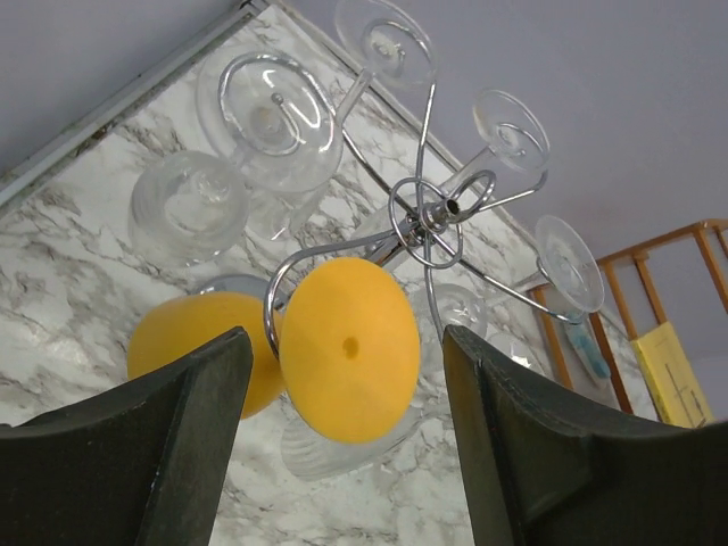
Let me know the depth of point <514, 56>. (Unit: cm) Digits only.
67.4
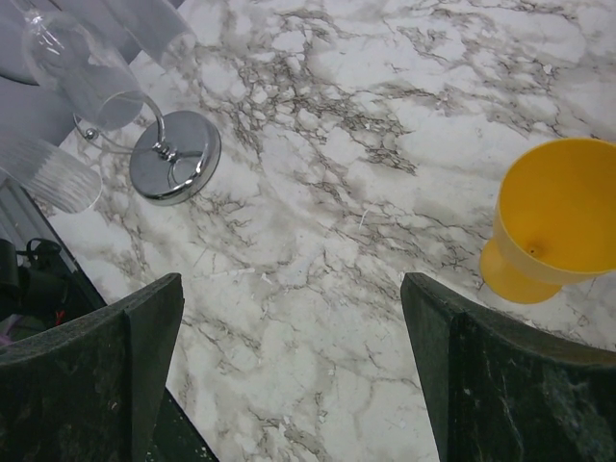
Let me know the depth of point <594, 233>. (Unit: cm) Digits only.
23.6
